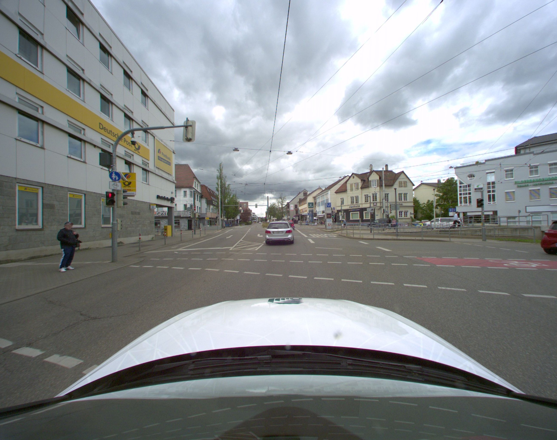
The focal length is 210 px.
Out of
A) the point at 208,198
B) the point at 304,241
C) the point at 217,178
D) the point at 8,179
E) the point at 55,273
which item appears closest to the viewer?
the point at 55,273

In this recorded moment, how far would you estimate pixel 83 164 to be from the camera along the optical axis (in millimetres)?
11949

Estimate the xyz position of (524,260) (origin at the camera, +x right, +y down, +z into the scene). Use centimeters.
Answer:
(856, 144, 736)

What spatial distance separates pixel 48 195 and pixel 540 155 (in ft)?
165

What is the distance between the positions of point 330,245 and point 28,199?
14.5 meters

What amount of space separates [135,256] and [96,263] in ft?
6.73

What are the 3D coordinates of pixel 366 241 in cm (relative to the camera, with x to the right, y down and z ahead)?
(571, 152, 1422)

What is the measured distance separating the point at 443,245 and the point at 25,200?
801 inches

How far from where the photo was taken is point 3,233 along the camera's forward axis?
823cm

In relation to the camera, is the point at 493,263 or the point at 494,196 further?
the point at 494,196

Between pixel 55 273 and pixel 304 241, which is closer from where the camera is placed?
pixel 55 273

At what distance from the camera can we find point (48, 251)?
9.91 meters

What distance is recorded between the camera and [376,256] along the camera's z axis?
328 inches

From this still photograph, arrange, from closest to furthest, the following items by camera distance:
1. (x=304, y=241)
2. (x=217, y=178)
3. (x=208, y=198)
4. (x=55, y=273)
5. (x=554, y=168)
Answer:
1. (x=55, y=273)
2. (x=304, y=241)
3. (x=554, y=168)
4. (x=217, y=178)
5. (x=208, y=198)

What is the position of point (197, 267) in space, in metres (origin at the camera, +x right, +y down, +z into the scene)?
(-2.82, 1.60, 6.90)

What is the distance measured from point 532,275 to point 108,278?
11477 mm

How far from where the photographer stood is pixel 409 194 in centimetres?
4654

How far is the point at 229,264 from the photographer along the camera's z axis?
7.22 metres

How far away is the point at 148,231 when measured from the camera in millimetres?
18867

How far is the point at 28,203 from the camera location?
30.6 feet

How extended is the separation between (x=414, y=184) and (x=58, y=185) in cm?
5486

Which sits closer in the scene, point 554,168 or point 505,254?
point 505,254

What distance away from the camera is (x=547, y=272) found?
225 inches
